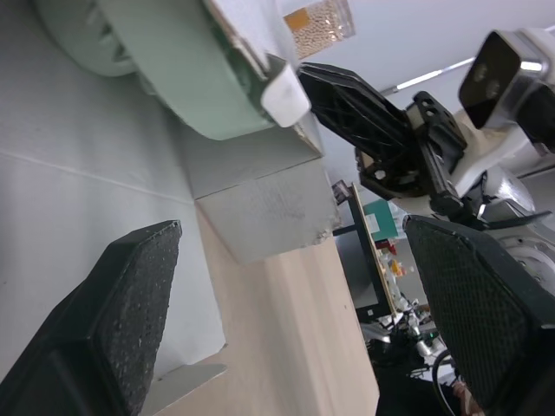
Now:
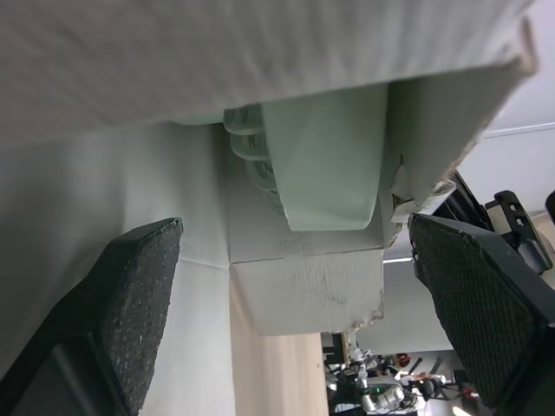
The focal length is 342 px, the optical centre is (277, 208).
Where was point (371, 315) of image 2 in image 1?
[331, 224]
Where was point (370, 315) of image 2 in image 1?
[330, 223]
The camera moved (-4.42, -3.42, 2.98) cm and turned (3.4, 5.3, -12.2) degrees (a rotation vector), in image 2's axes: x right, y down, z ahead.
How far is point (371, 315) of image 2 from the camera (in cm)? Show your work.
Match in image 1: (331, 224)
Lens distortion: small
Without the rotation = (331, 224) rotated by (-3.4, -5.3, 12.2) degrees = (293, 252)
Disparity in x = 293 - 371 = -78 px
Pixels from centre = 293 - 277 = 16 px
Depth = (focal length · move right - pixels from centre · move ahead) / disparity = (342 · (-4.42) - 16 · 2.98) / (-78) = (-1511.64 - 47.68) / (-78) = -1559.32 / (-78) = 20.0 cm
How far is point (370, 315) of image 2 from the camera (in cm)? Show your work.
Match in image 1: (330, 223)
Lens distortion: small
Without the rotation = (330, 223) rotated by (-3.4, -5.3, 12.2) degrees = (292, 251)
Disparity in x = 292 - 370 = -78 px
Pixels from centre = 292 - 277 = 15 px
Depth = (focal length · move right - pixels from centre · move ahead) / disparity = (342 · (-4.42) - 15 · 2.98) / (-78) = (-1511.64 - 44.7) / (-78) = -1556.34 / (-78) = 20.0 cm
